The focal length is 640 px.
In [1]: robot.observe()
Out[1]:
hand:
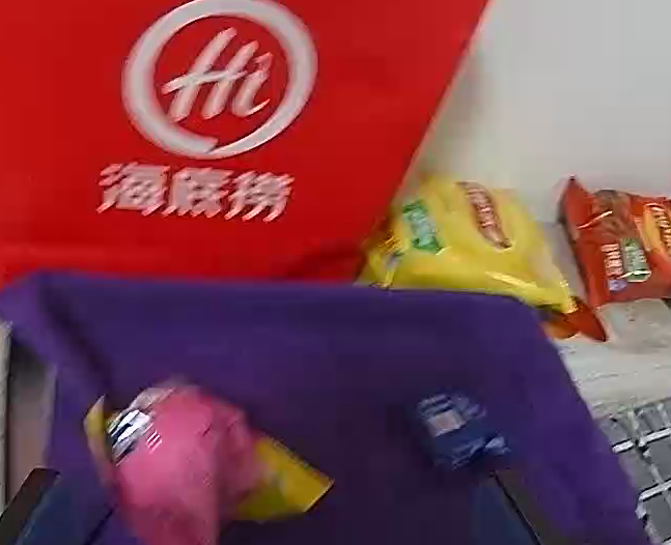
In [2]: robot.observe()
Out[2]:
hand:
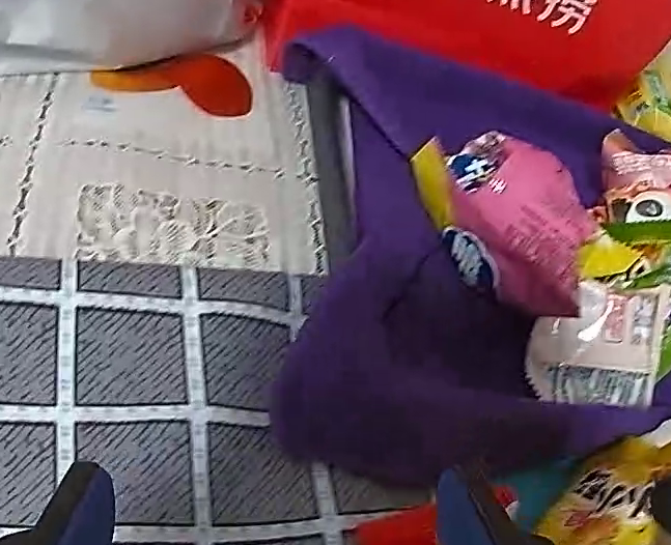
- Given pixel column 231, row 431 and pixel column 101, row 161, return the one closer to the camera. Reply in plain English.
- Pixel column 231, row 431 sits closer.
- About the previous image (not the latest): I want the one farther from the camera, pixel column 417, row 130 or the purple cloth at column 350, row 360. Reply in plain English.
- The purple cloth at column 350, row 360 sits farther back.
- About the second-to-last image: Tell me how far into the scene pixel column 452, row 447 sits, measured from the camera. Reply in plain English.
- 13.6 inches.
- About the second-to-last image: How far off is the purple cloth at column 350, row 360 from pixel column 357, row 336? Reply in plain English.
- That's roughly 0.7 inches.
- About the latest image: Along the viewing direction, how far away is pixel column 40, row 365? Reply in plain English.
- Roughly 7.4 inches from the viewpoint.
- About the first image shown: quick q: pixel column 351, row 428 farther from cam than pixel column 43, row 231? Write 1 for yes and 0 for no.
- 1
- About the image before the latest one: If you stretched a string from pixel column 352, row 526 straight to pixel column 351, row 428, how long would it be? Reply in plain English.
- Estimated: 2.4 inches.
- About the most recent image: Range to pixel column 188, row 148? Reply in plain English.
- Roughly 10.9 inches from the viewpoint.
